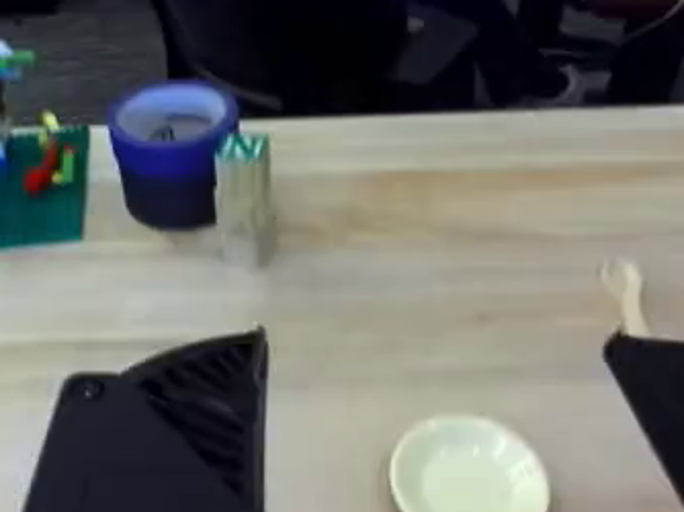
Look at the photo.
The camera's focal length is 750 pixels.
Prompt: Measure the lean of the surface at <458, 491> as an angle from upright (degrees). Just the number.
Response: 88

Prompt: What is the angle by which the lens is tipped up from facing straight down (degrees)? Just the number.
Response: 50

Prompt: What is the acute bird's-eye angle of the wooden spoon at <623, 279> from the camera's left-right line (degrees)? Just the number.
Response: 88

